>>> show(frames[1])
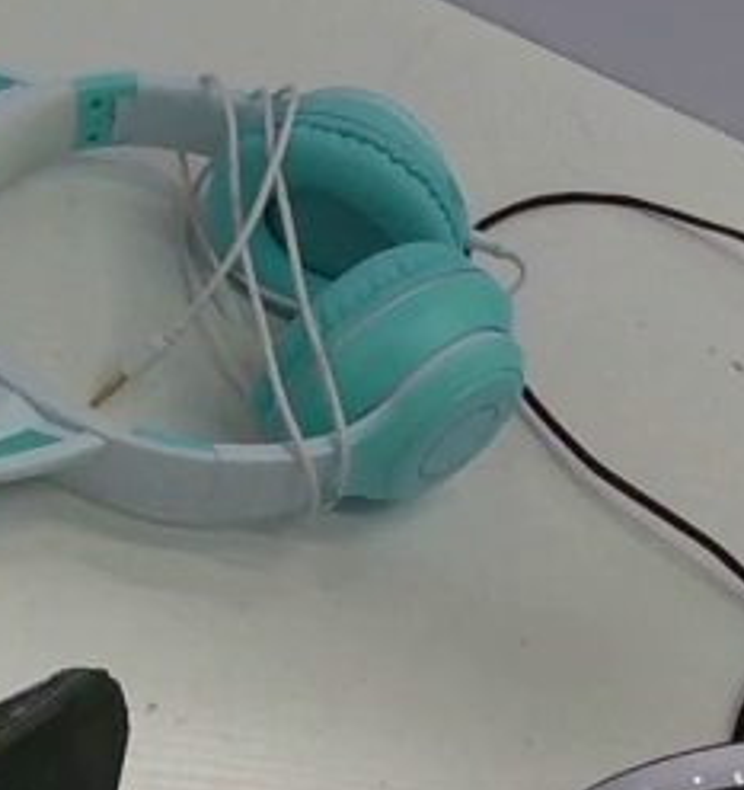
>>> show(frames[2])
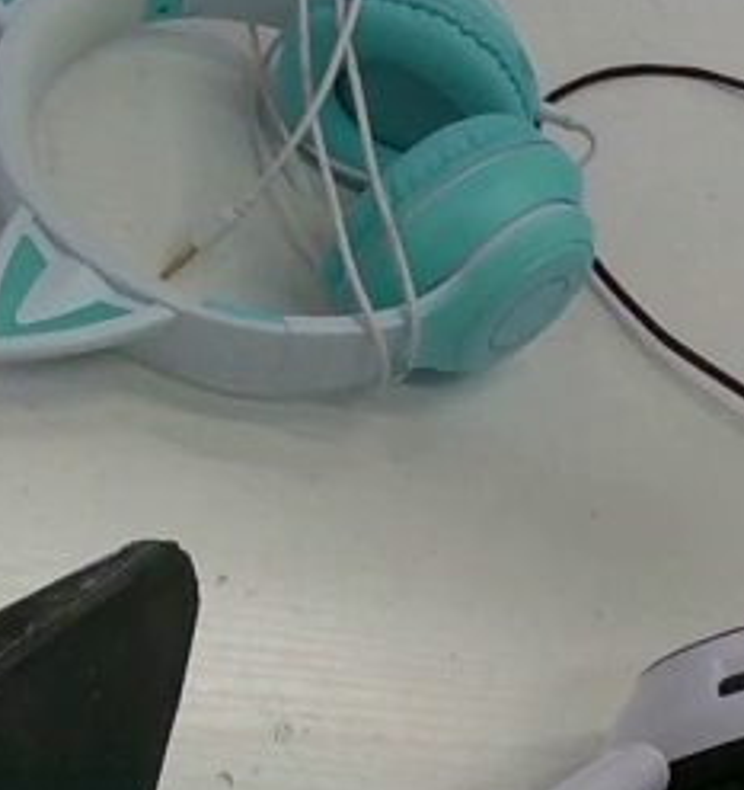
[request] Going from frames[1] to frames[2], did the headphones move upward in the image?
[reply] yes
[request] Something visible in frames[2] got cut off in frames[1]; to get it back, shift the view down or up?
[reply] down
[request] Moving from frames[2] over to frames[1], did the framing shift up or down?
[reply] up
